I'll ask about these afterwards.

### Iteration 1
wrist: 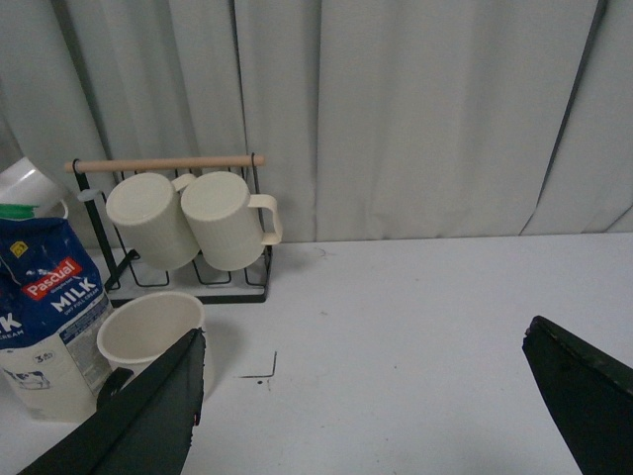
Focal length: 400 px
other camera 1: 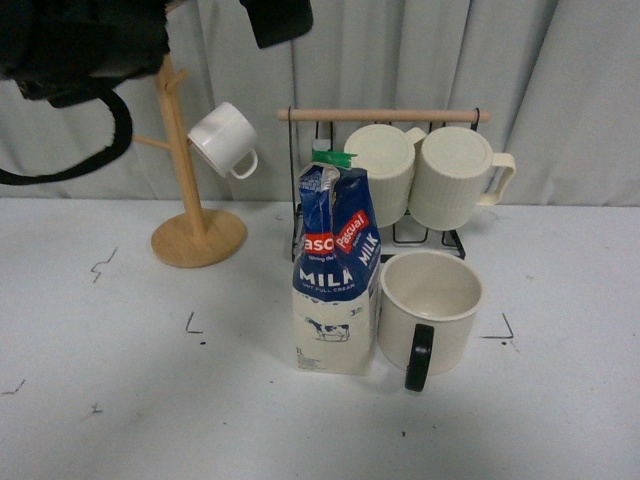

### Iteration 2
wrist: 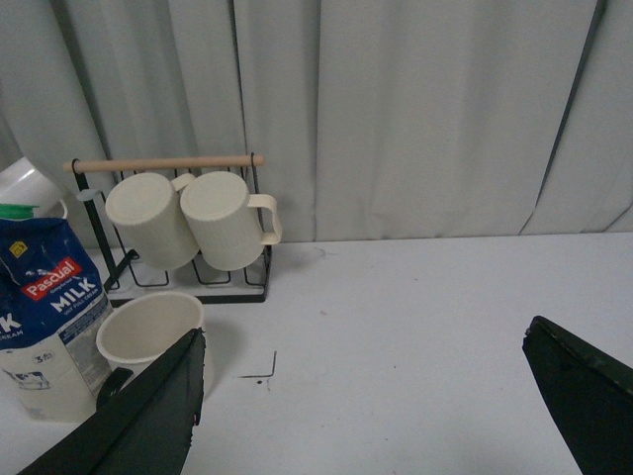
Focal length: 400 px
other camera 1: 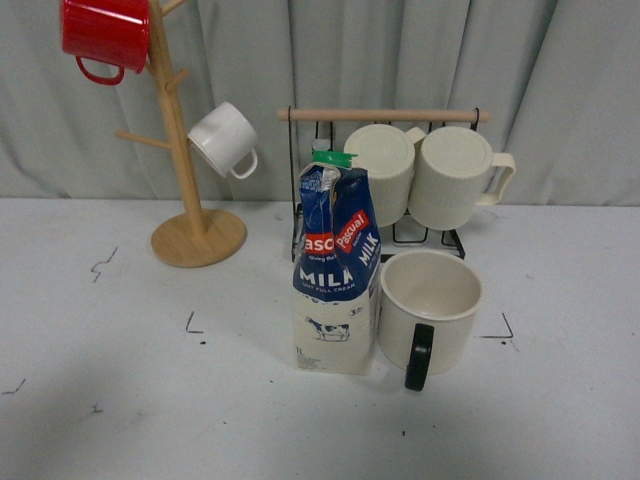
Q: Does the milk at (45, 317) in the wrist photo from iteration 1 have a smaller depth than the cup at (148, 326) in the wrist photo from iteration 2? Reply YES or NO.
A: YES
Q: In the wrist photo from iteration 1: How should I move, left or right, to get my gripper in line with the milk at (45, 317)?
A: Left
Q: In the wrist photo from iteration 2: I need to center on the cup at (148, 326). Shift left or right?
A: Left
